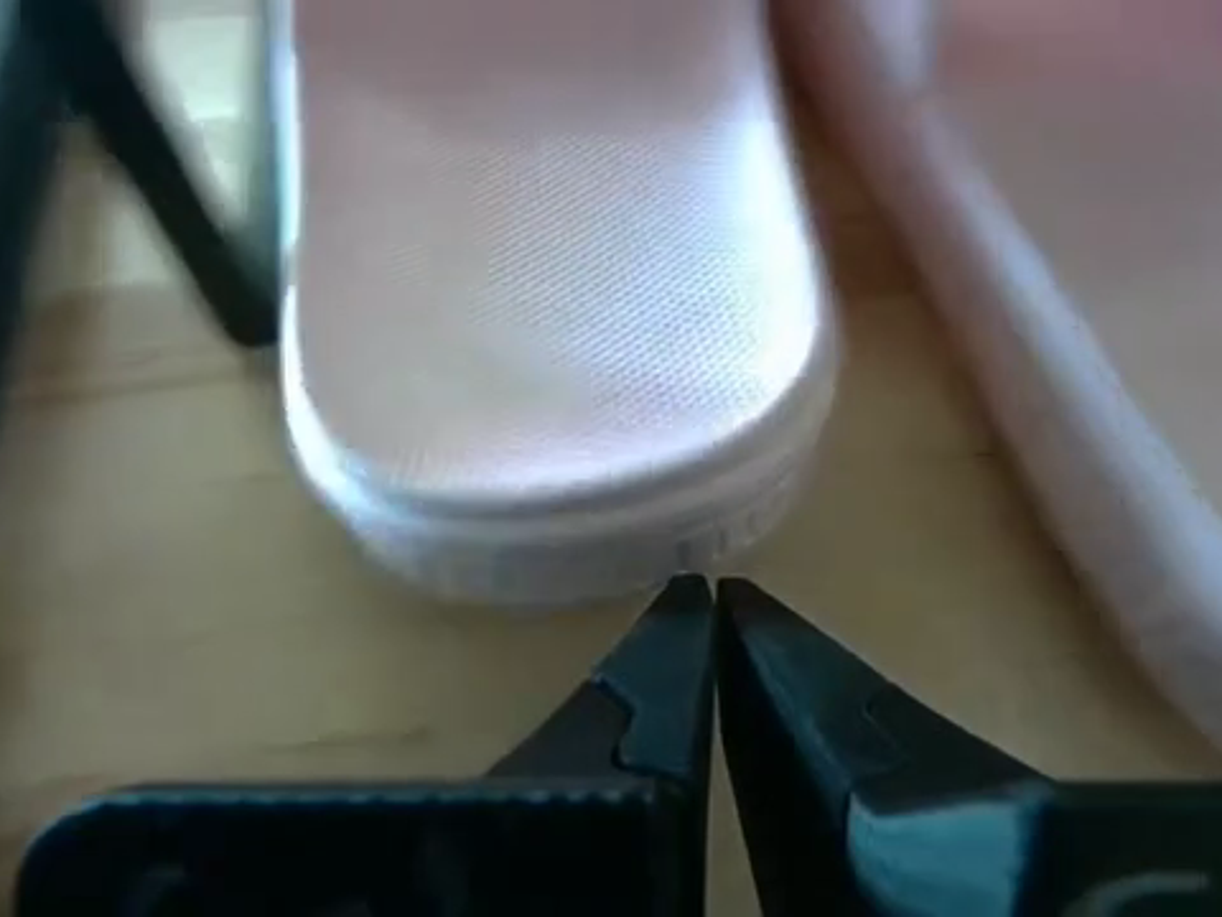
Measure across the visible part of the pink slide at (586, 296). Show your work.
Actual size ~ 7.7 cm
Endpoints: (281, 307), (825, 289)
Size in the image = sqrt((825 - 281)**2 + (307 - 289)**2) = 544 px
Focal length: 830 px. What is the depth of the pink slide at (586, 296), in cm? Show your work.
Depth = focal length * actual size / size in the image = 830 * 7.7 / 544 = 11.7 cm
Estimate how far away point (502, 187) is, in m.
0.127
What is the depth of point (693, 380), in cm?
10.9
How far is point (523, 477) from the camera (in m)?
0.103
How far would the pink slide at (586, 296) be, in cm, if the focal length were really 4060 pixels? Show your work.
Depth = focal length * actual size / size in the image = 4060 * 7.7 / 544 = 57.5 cm
